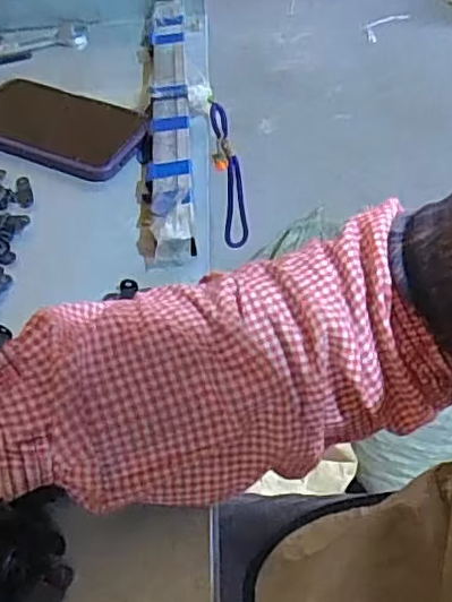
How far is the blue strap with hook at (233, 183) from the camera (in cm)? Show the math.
Edge pixels: (218, 102), (238, 248)
Actual size ≈ 13.7 cm
Size in the image = √((238 − 218)² + (248 − 102)²) = 147 px
Focal length ≈ 670 px
Distance = focal length × actual size ÷ size in the image = 670 × 13.7 ÷ 147 = 62.4 cm
